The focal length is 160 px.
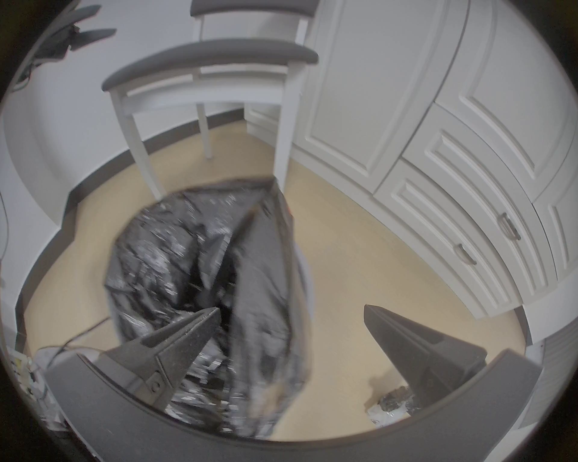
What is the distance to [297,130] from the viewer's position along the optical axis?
58.6cm

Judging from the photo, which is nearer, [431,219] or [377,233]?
[431,219]

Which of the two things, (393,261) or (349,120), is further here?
(393,261)

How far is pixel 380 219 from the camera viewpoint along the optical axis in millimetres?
568

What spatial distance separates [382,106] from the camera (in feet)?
1.078

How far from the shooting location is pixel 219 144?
0.729 meters

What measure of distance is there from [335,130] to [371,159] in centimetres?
16.0

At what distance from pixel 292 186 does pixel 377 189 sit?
321 mm

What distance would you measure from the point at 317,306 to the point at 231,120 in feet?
3.842

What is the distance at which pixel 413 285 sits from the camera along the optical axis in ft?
1.447

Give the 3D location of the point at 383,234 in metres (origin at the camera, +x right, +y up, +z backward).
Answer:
(0.364, -0.008, -0.546)

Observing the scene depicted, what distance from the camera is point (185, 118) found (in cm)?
67.2

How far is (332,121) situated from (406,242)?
0.530 meters

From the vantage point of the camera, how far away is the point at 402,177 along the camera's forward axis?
1.353ft

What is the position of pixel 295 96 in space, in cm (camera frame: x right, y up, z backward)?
(1.1, 20.3, -18.9)

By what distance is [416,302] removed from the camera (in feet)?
1.344

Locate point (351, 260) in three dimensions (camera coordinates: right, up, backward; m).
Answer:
(0.197, -0.090, -0.465)

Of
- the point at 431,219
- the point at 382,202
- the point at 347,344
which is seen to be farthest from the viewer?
the point at 382,202

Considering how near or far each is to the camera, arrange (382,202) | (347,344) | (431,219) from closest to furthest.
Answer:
(347,344) < (431,219) < (382,202)

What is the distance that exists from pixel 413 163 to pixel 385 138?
111 mm

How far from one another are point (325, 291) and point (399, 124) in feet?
1.691

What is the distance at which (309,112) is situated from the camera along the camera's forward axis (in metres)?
0.497

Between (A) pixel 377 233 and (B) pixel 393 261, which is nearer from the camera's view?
(B) pixel 393 261
